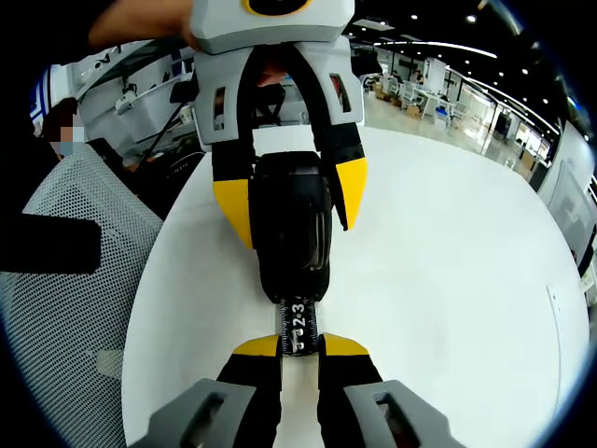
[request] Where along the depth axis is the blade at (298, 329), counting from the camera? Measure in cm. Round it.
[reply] 11cm
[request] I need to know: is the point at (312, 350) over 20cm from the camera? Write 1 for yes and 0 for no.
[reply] 0
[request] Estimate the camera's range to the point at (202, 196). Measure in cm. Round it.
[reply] 22cm
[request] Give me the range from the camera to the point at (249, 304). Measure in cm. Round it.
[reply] 14cm
